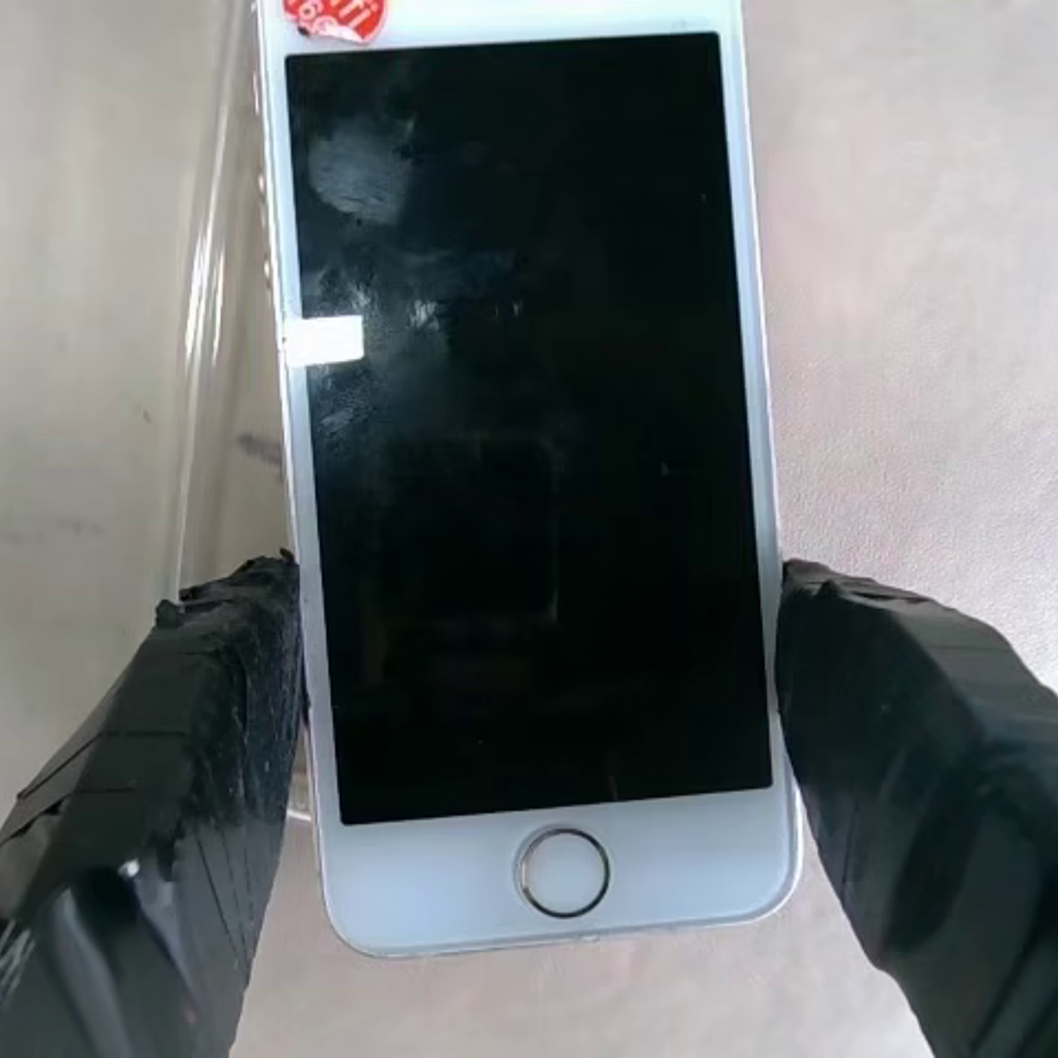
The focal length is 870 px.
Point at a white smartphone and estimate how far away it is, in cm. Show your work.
Location: (514, 236)
Endpoints: (289, 480), (771, 446)
Size in pixels = √((771 − 289)² + (480 − 446)²) = 483 px
Real size ≈ 5.2 cm
Distance = focal length × real size ÷ size in pixels = 870 × 5.2 ÷ 483 = 9.4 cm
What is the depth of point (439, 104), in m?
0.092
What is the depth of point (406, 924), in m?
0.092
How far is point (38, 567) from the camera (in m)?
0.107
